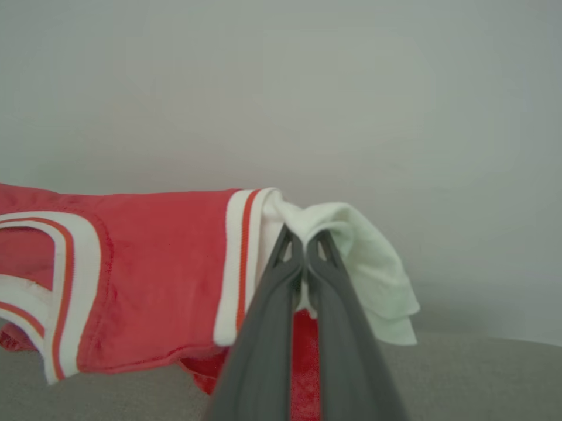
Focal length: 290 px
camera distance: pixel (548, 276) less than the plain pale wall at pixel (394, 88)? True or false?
false
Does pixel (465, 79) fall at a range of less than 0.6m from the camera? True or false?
true
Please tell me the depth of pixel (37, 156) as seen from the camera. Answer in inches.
The camera is 15.2in from pixel (37, 156).
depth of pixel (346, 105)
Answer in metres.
Approximately 0.292m.
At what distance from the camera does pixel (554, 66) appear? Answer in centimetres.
It's about 23.9cm away.
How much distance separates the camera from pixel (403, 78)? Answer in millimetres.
Close to 267mm.
